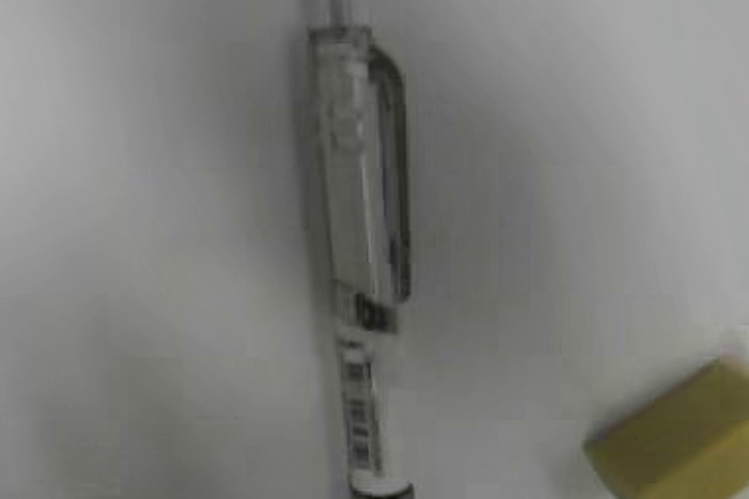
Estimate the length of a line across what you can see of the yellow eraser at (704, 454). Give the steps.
Physical size ≈ 2.4 cm
Endpoints: (662, 390), (732, 495)
Size in pixels = √((732 − 662)² + (495 − 390)²) = 126 px
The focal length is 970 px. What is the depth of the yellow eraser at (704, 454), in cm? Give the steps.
Depth = focal length × physical size ÷ size in pixels = 970 × 2.4 ÷ 126 = 18.5 cm
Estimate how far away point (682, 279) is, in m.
0.19
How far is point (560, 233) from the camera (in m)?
0.18
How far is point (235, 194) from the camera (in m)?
0.17
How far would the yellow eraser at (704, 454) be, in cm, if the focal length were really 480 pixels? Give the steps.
Depth = focal length × physical size ÷ size in pixels = 480 × 2.4 ÷ 126 = 9.1 cm
